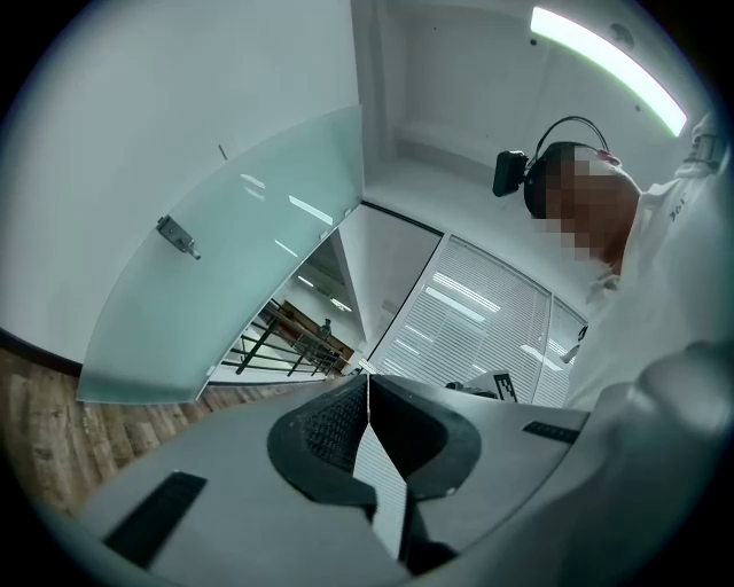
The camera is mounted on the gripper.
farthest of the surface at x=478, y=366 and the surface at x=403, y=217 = The surface at x=403, y=217.
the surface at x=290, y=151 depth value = 72.8 centimetres.
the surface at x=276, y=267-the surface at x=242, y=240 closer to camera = The surface at x=242, y=240.
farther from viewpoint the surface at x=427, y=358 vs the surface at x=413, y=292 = The surface at x=413, y=292.
